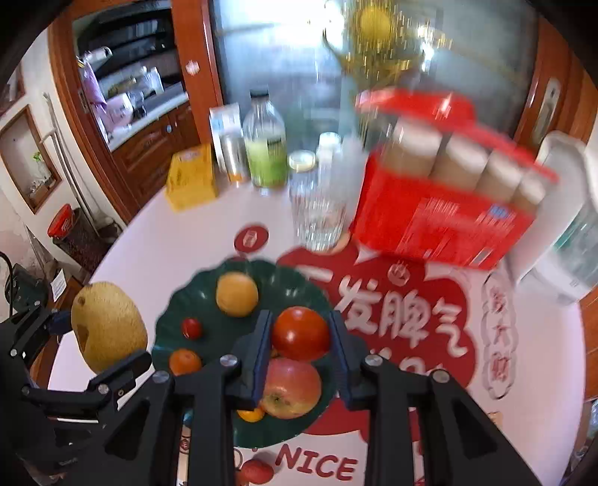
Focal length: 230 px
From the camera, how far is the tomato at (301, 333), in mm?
Approximately 103 mm.
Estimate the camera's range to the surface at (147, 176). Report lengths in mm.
Approximately 1067 mm.
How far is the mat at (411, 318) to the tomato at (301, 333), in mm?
Approximately 240 mm.
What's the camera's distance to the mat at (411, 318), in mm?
Approximately 282 mm.
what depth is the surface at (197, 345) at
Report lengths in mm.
Approximately 260 mm.
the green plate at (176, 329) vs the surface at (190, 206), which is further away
The surface at (190, 206).
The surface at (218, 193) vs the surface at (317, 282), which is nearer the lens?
The surface at (317, 282).
